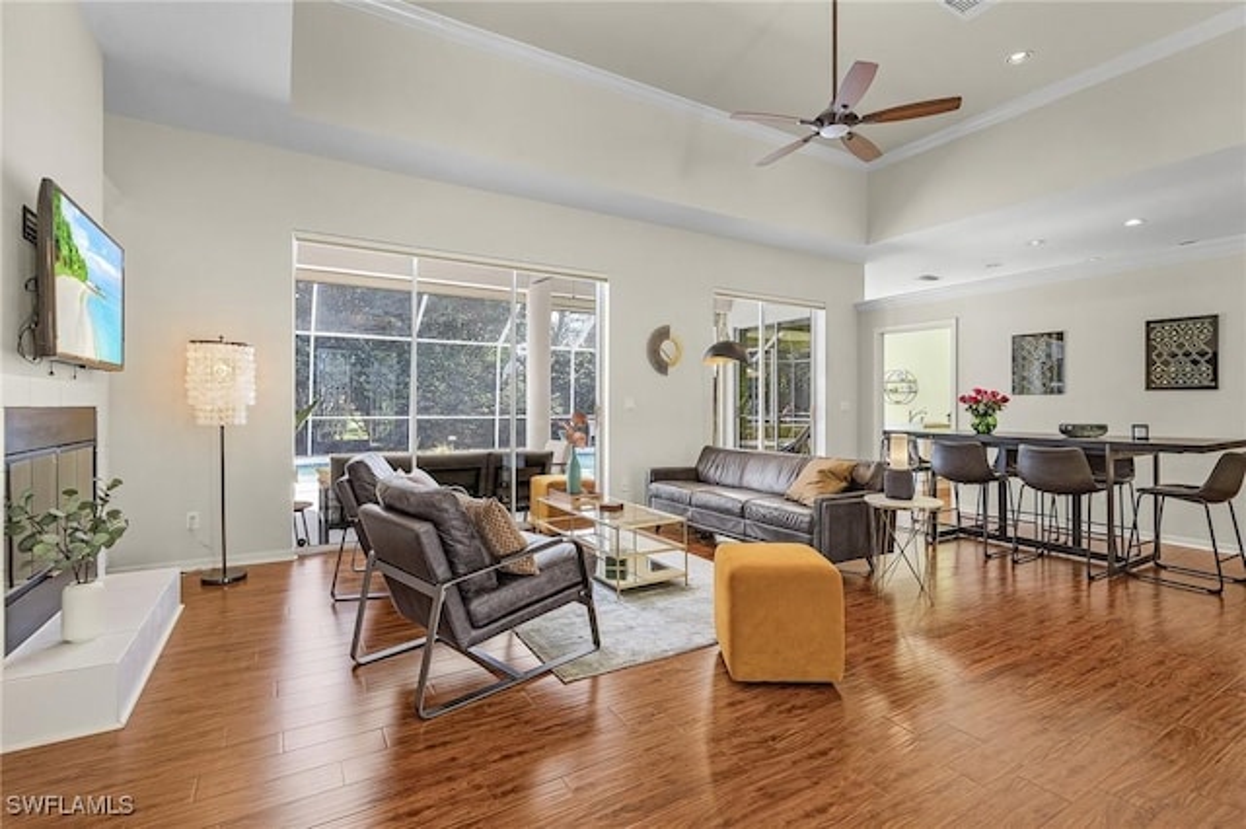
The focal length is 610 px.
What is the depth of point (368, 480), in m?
3.527
